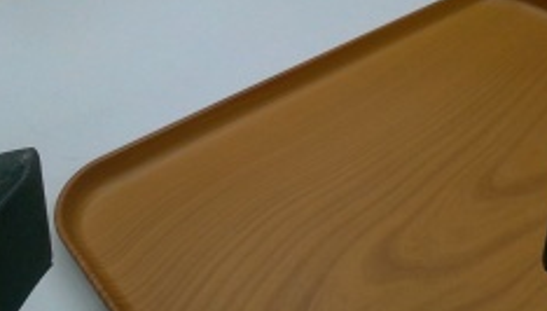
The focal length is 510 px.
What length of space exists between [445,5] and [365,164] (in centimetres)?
18.1

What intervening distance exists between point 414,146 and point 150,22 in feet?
0.68

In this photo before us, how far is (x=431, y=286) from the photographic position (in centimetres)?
20.6

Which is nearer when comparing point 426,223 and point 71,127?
point 426,223

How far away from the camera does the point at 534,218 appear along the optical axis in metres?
0.24

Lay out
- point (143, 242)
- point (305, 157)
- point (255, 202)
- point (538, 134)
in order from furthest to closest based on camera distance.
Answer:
point (538, 134), point (305, 157), point (255, 202), point (143, 242)

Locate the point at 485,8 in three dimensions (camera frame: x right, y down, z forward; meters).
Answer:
(0.159, -0.111, 0.387)

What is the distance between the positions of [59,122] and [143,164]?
2.50 inches

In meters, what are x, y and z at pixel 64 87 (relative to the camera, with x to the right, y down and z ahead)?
(-0.125, -0.040, 0.295)

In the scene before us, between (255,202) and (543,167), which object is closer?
(255,202)

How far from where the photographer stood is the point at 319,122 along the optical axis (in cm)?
27.8

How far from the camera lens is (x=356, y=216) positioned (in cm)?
23.0

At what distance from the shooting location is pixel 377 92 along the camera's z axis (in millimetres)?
301

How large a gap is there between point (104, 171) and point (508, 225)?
18.5 cm

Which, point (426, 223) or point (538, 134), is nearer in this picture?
point (426, 223)

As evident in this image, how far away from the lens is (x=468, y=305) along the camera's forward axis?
0.20 meters

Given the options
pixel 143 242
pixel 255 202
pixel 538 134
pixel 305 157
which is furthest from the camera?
pixel 538 134

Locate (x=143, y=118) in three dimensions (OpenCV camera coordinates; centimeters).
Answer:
(-7.2, -2.1, 27.8)

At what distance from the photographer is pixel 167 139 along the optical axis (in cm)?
25.2

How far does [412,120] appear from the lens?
0.930 feet

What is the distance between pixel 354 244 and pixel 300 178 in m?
0.04

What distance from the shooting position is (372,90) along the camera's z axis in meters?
0.30

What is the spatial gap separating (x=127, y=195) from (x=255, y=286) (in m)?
0.07
